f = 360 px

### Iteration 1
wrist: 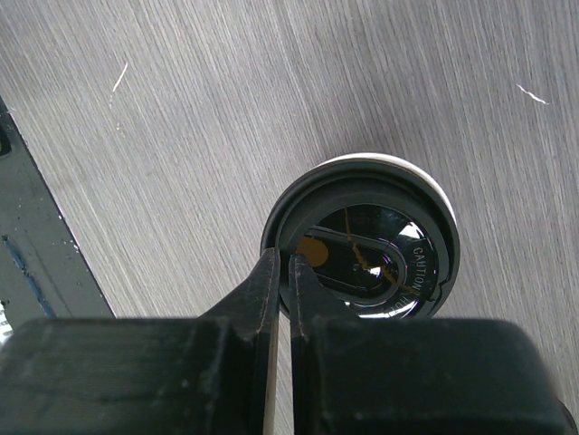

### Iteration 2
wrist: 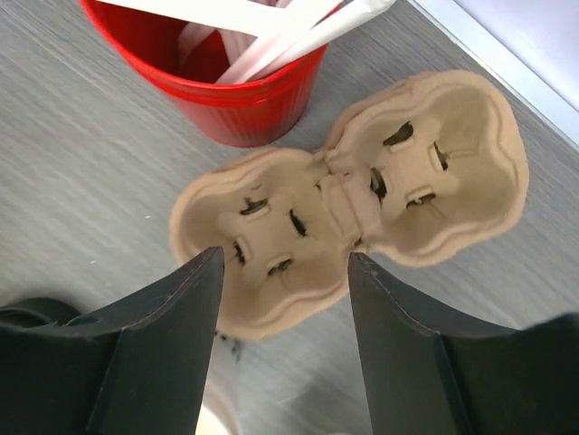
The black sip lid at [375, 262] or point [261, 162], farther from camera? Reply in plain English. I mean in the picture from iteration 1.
Checking the black sip lid at [375, 262] against point [261, 162], the farther from the camera turns out to be point [261, 162].
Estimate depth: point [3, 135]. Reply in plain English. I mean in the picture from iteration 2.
The estimated depth of point [3, 135] from the camera is 275 mm.
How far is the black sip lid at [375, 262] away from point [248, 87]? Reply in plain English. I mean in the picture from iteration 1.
distance from the black sip lid at [375, 262] to point [248, 87] is roughly 168 mm
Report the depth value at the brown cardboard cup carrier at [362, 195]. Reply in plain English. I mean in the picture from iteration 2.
Looking through the camera, the brown cardboard cup carrier at [362, 195] is about 214 mm away.
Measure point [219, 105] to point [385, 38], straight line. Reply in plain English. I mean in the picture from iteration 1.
A straight line from point [219, 105] to point [385, 38] would be 124 mm long.
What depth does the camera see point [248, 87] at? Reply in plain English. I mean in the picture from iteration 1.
From the lens, point [248, 87] is about 255 mm away.
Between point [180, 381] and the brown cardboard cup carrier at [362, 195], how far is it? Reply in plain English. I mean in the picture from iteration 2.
Point [180, 381] lies at a distance from the brown cardboard cup carrier at [362, 195] of about 152 mm.
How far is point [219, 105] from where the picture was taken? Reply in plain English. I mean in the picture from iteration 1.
From the lens, point [219, 105] is about 260 mm away.
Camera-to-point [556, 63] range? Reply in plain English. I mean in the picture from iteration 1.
The picture puts point [556, 63] at a depth of 231 mm.
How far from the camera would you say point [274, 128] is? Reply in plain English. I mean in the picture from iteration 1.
As far as I can tell, point [274, 128] is 261 mm from the camera.
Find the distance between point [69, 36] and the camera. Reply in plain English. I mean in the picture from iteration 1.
As far as I can tell, point [69, 36] is 258 mm from the camera.
